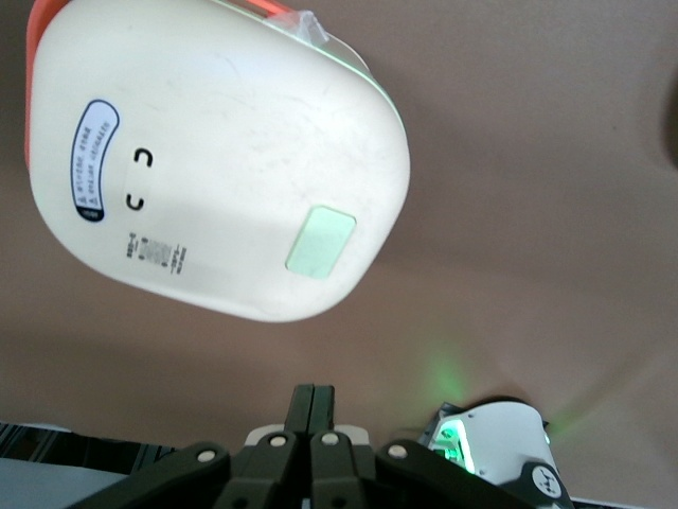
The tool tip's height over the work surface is 27.0 centimeters.
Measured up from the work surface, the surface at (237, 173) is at 18.4 centimeters.
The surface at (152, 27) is 17.8 centimeters above the work surface.
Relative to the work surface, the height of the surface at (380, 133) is 17.5 centimeters.
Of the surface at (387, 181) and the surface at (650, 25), the surface at (387, 181) is higher.
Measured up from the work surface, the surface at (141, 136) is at 18.4 centimeters.
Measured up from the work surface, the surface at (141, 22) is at 17.7 centimeters.
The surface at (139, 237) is 18.4 centimeters above the work surface.
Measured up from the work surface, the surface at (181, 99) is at 18.3 centimeters.
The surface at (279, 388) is 0.0 centimeters above the work surface.
